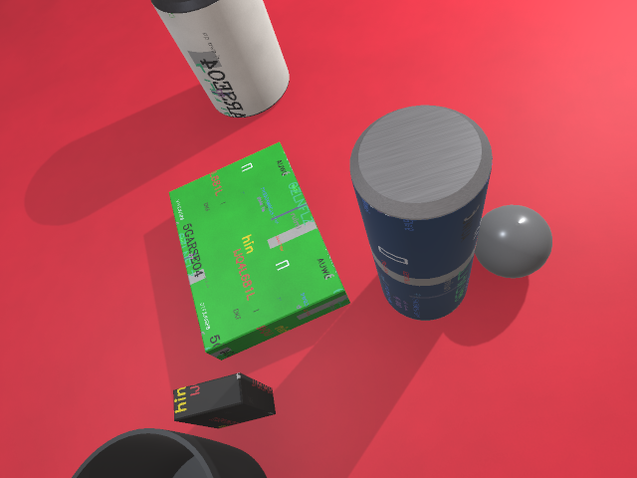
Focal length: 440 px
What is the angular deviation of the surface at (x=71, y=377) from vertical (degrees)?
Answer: 90
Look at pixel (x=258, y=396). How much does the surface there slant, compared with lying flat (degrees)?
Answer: 90
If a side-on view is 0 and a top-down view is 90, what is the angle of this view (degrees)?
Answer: 60
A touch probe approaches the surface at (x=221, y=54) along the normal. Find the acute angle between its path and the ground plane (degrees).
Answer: 0
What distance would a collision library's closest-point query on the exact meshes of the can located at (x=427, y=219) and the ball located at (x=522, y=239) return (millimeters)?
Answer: 6
